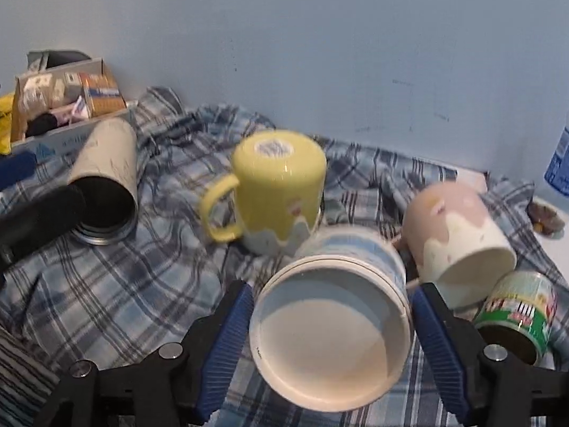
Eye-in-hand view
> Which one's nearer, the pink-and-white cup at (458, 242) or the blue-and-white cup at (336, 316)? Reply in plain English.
In this photo, of the pink-and-white cup at (458, 242) and the blue-and-white cup at (336, 316), the one closer to the camera is the blue-and-white cup.
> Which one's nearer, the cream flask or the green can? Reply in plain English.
In this photo, of the cream flask and the green can, the one closer to the camera is the green can.
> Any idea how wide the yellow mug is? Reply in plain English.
The estimated width of the yellow mug is 9.0 cm.
